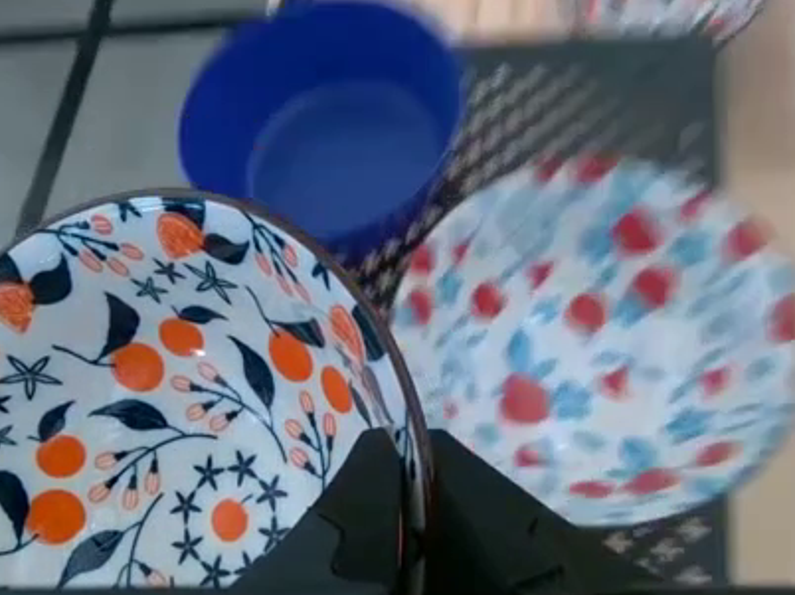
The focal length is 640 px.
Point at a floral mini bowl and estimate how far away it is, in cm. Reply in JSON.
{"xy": [600, 317], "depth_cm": 23.7}
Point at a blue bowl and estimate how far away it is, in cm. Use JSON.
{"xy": [323, 101], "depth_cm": 30.8}
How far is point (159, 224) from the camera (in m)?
0.132
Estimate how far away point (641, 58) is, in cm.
27.8
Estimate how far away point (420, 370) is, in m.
0.215
